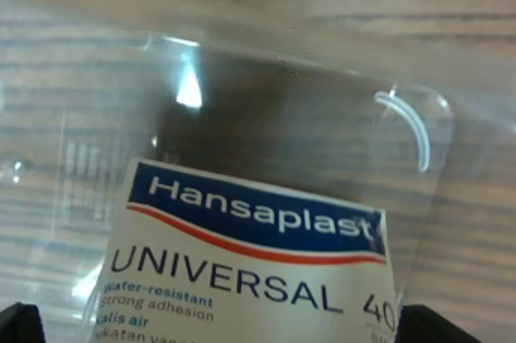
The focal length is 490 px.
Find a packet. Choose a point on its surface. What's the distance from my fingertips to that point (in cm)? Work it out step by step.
Where the fingertips would meet: pixel (210, 332), depth ≈ 9.5 cm
Packet: pixel (243, 334), depth ≈ 11.0 cm
Forward = object depth − fingertip depth = 11.0 − 9.5 = 1.5 cm
Right of the fingertips ≈ 0.7 cm
Down from the fingertips ≈ 0.6 cm
Distance = √(forward² + right² + down²) = √(1.5² + 0.7² + 0.6²) = 1.8 cm
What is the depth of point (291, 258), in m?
0.123
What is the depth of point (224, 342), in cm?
10.8
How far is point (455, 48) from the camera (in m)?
0.154
